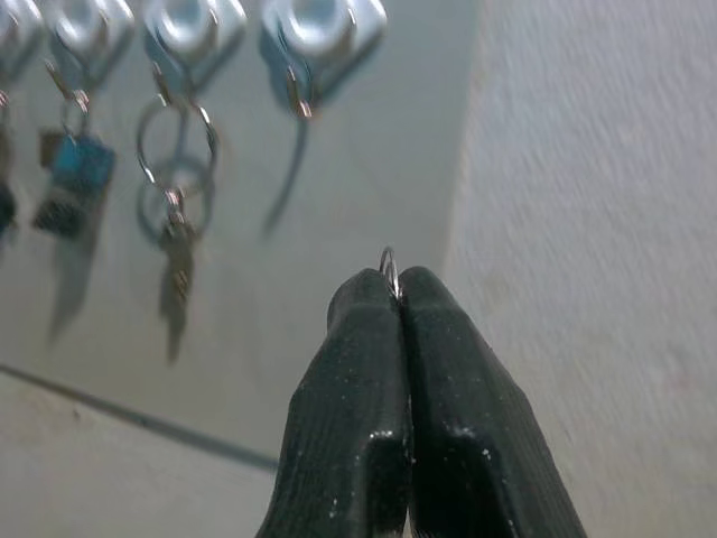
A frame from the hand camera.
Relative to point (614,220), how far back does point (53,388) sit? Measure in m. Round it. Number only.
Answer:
0.11
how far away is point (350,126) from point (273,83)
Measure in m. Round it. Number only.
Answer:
0.04
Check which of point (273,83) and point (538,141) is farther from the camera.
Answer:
point (273,83)
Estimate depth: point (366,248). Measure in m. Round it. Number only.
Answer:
0.17
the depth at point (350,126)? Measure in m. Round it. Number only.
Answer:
0.17
